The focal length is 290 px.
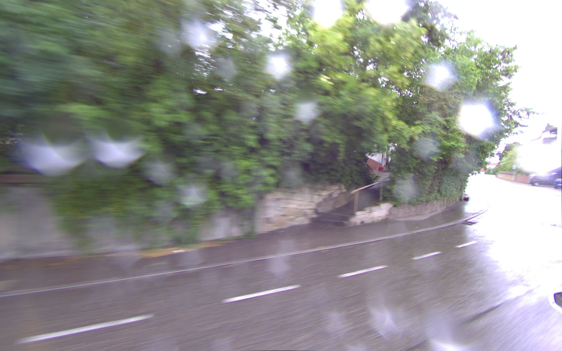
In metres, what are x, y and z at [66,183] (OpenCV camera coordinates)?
(-4.06, 0.11, 5.39)

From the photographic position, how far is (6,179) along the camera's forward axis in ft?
17.1

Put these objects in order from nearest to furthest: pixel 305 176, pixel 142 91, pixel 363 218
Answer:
pixel 142 91 < pixel 305 176 < pixel 363 218

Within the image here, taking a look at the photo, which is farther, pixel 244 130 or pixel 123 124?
pixel 244 130

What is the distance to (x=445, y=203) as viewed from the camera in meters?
15.8

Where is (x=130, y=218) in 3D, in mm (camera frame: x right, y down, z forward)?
(-3184, 811, 6005)

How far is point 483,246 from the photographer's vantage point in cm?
688

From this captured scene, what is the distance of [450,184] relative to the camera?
52.9ft

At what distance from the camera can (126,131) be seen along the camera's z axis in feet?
15.1

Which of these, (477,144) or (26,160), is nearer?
(26,160)

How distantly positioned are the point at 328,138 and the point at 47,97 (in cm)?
596

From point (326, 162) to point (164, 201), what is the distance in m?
5.28

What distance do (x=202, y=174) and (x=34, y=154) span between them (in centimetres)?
349

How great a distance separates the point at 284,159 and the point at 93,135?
14.4 feet

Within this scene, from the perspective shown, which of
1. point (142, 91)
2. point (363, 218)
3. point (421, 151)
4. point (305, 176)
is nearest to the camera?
point (142, 91)

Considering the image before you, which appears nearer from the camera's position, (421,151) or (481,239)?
(481,239)

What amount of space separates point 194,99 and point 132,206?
2448mm

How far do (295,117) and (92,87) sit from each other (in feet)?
15.6

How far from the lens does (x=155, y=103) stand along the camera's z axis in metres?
5.11

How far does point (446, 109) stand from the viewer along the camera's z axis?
12565 mm

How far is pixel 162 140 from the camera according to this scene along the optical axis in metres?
6.65

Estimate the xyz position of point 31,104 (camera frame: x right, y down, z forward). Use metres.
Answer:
(-3.95, -1.10, 4.52)

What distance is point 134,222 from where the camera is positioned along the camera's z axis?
6027 millimetres
